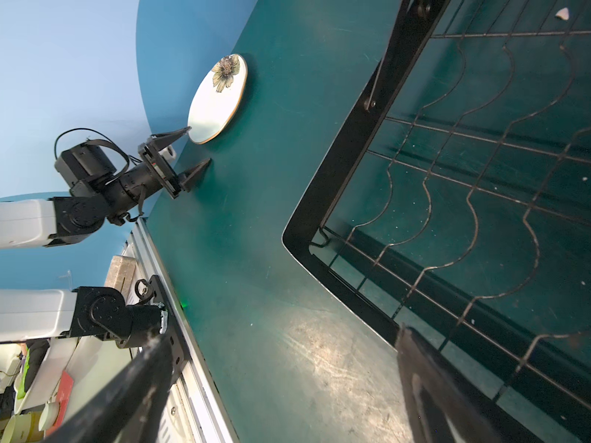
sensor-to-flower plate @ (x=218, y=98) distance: 52 cm
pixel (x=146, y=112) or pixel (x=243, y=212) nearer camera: pixel (x=243, y=212)
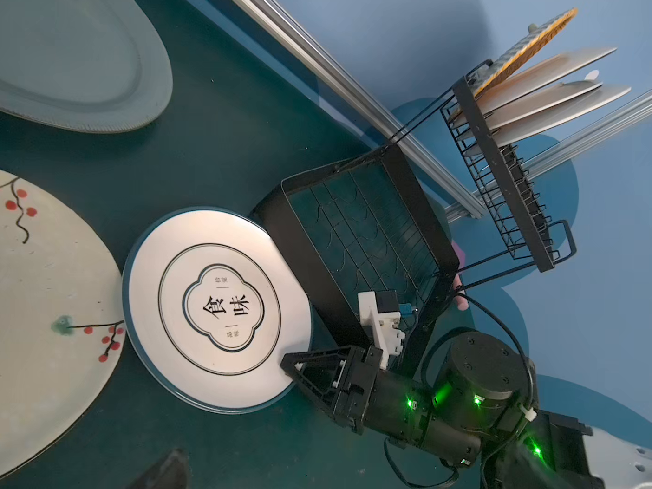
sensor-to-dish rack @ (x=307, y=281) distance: 38 cm
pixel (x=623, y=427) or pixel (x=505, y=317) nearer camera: pixel (x=623, y=427)
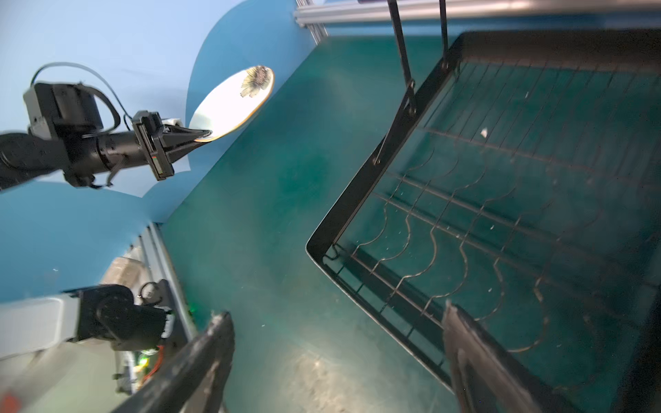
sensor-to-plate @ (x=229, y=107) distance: 46 cm
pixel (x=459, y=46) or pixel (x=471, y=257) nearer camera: pixel (x=471, y=257)
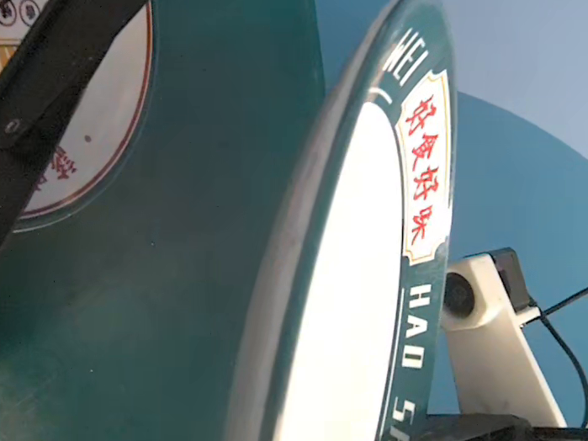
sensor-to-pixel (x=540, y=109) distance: 54 cm
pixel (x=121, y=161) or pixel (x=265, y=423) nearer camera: pixel (x=265, y=423)
